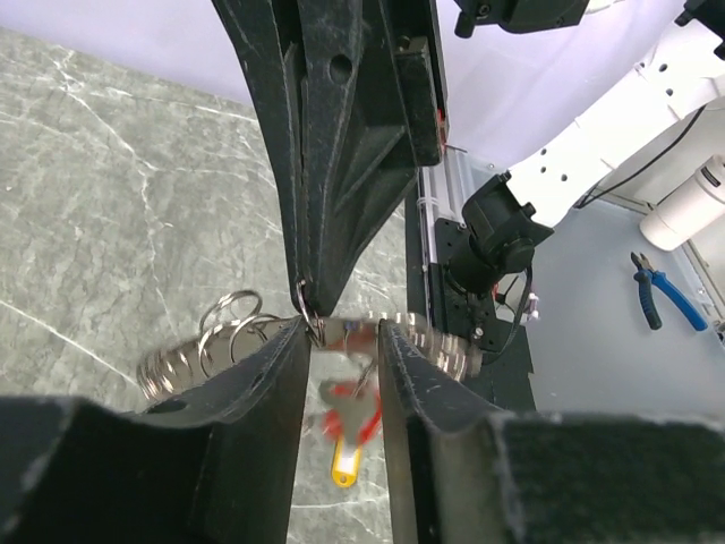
Q1. How far ahead of the fingertips, along the gripper's axis, is the yellow tag at (346, 461)? A rough figure will do.
A1. 4 centimetres

